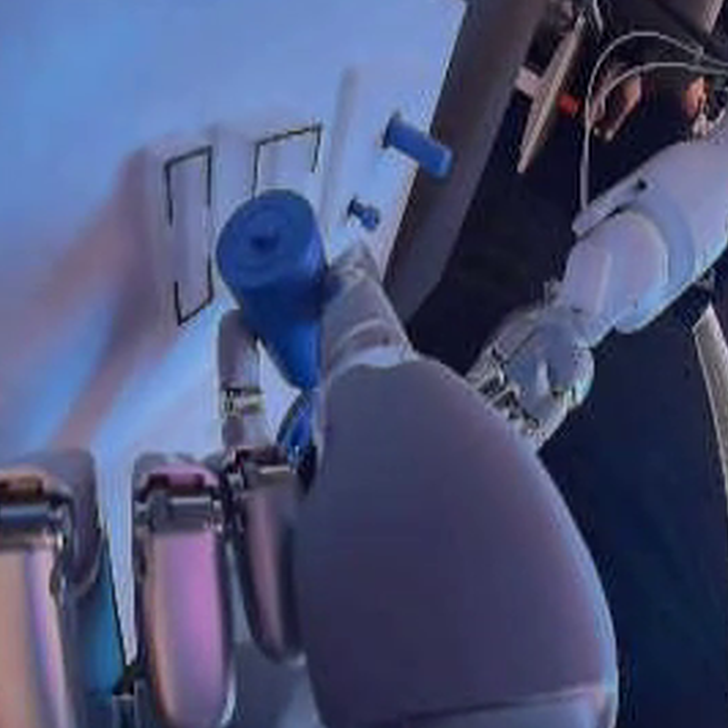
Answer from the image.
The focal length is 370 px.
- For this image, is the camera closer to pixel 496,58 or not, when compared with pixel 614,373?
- yes
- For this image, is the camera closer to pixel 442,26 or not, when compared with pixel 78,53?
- no
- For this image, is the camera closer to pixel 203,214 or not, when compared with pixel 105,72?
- no
